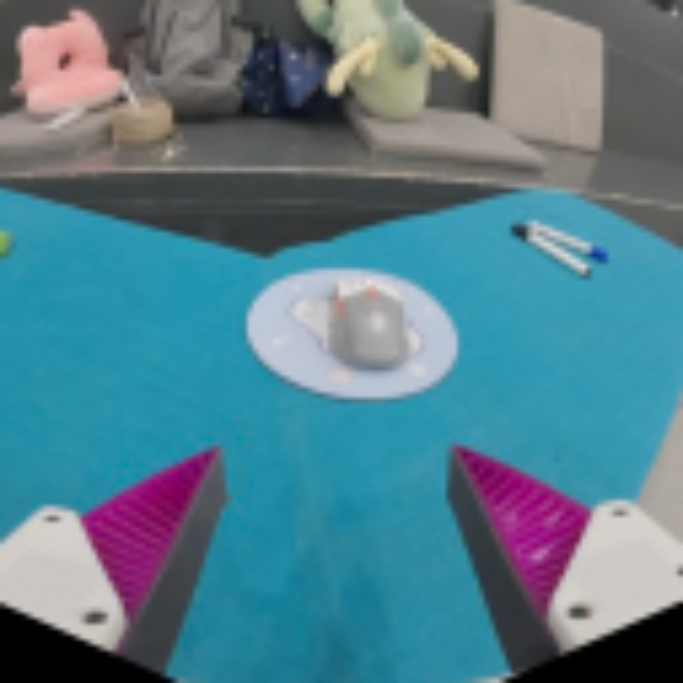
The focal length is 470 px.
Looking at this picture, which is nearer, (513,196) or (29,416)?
(29,416)

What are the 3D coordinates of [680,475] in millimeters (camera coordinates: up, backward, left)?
(-345, -846, -779)

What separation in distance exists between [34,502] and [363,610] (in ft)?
0.725

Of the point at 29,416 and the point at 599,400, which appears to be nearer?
the point at 29,416

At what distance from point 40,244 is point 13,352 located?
22.5 centimetres

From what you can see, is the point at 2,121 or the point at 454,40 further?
the point at 454,40

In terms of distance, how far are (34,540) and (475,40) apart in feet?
5.196

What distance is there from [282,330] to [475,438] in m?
0.197

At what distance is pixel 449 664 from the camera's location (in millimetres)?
210

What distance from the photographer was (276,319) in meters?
0.443

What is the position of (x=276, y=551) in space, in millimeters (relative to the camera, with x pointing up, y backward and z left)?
(-129, -266, 38)

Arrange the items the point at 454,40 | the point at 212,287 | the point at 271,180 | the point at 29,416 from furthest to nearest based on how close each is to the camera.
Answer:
the point at 454,40
the point at 271,180
the point at 212,287
the point at 29,416

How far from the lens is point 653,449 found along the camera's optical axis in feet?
1.141

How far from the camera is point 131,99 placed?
0.878 meters

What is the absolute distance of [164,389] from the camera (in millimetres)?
361

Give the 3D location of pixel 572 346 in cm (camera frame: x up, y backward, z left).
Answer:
(-1.2, -46.2, -24.6)

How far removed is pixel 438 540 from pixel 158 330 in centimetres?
30.3

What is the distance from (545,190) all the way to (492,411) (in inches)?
28.45

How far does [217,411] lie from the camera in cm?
35.2

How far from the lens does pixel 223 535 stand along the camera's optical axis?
0.886 feet

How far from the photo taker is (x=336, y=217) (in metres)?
0.889

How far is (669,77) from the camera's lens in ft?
4.511

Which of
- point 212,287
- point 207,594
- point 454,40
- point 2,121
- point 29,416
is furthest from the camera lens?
point 454,40
